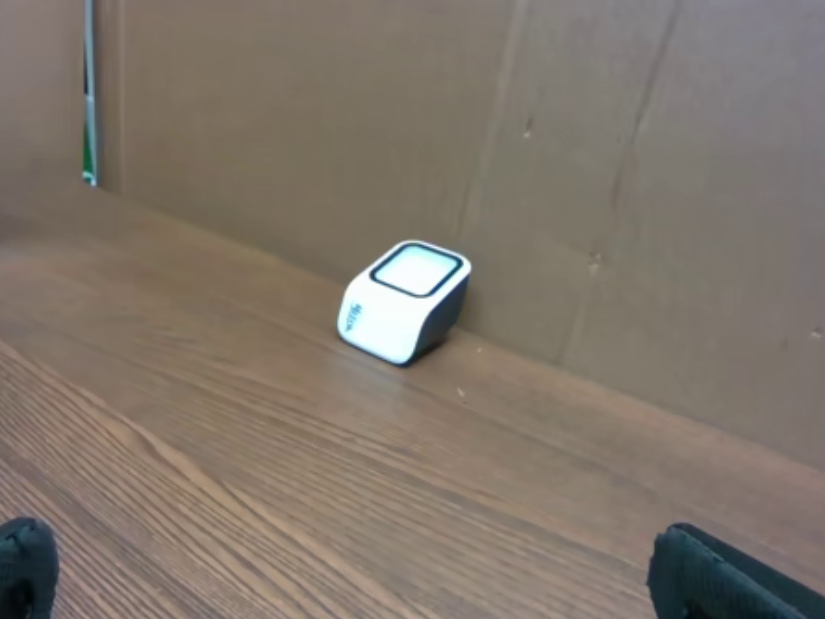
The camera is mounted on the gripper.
the white barcode scanner width across (inches) = 4.4
